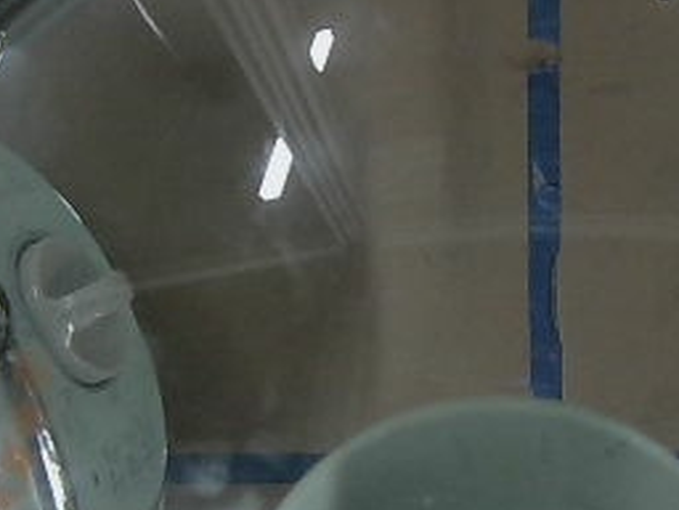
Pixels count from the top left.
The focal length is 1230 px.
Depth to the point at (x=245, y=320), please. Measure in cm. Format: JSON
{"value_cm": 36.8}
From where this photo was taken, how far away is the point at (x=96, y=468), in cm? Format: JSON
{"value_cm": 29.1}
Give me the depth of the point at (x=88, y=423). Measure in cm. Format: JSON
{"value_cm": 28.3}
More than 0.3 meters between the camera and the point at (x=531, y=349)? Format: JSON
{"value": true}
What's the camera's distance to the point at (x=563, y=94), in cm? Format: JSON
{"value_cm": 35.4}
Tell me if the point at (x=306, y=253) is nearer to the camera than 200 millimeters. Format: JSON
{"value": false}
